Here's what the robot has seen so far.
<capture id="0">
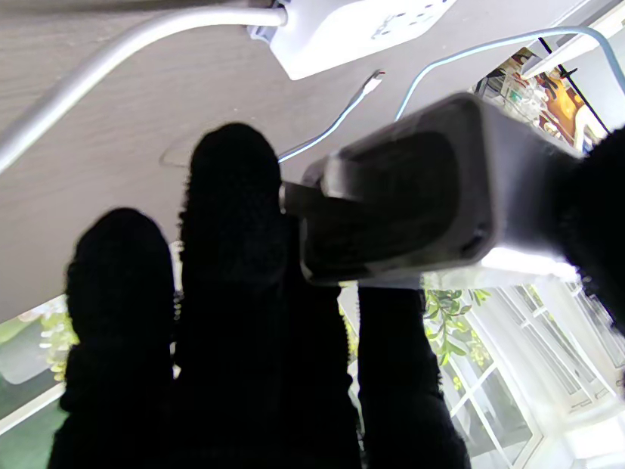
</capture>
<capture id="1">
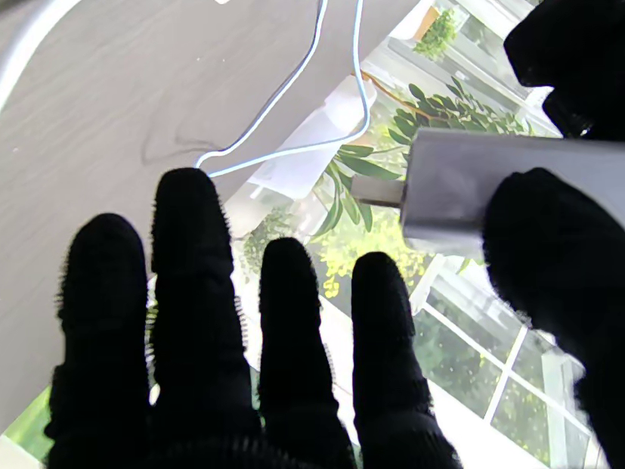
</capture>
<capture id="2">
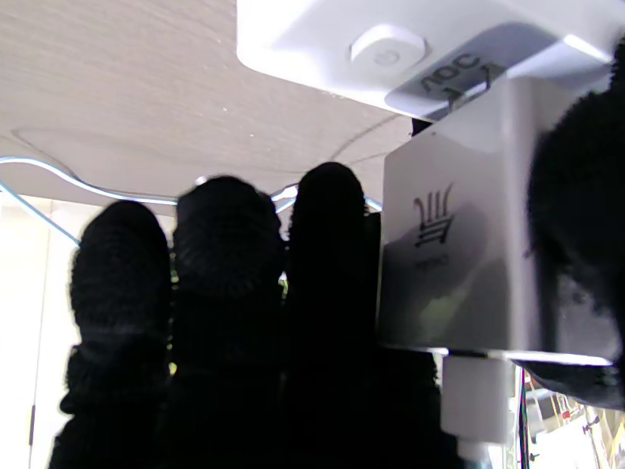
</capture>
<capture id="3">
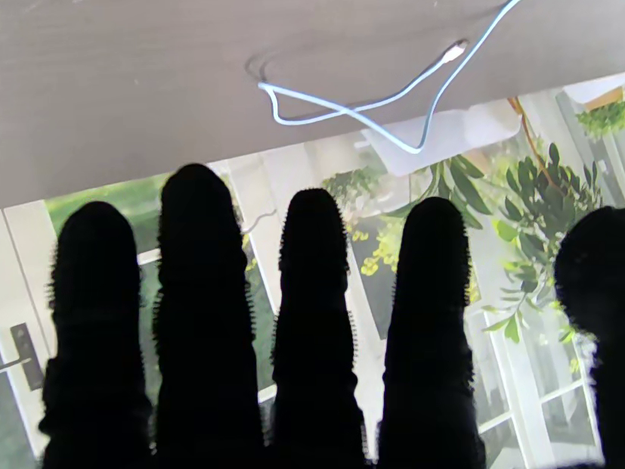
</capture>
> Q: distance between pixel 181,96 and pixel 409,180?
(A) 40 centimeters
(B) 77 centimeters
(A)
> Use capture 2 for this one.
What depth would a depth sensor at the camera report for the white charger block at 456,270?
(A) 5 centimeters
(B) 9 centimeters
(B)
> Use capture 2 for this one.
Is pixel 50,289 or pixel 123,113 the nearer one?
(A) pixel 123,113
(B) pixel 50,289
(A)
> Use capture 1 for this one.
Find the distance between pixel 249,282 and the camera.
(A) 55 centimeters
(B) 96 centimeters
(A)
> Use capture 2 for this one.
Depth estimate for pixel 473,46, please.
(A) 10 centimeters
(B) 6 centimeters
(A)
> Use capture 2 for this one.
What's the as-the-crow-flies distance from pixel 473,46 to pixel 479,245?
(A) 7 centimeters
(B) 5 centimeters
(B)
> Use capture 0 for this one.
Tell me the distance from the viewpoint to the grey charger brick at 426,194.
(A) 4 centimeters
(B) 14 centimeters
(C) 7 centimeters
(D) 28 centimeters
(C)
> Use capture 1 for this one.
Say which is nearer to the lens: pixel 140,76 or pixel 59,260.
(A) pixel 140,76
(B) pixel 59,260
(A)
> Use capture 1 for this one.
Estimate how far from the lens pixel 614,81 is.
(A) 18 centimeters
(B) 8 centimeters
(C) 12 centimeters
(C)
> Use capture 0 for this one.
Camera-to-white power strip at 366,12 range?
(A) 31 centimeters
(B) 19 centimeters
(B)
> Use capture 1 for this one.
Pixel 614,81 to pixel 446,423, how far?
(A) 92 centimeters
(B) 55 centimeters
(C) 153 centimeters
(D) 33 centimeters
(B)
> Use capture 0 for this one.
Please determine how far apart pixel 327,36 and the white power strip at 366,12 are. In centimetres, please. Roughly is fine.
2 centimeters
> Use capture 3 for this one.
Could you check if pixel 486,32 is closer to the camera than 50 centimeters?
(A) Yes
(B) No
(A)
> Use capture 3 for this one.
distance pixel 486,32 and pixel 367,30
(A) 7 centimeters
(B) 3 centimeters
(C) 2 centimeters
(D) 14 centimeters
(D)
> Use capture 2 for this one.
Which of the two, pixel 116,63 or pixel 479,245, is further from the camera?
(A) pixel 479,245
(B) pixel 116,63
(B)
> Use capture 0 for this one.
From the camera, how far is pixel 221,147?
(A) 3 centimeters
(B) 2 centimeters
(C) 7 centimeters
(C)
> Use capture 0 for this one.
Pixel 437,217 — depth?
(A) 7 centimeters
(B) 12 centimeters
(A)
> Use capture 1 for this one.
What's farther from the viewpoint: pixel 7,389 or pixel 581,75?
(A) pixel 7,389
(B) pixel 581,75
(A)
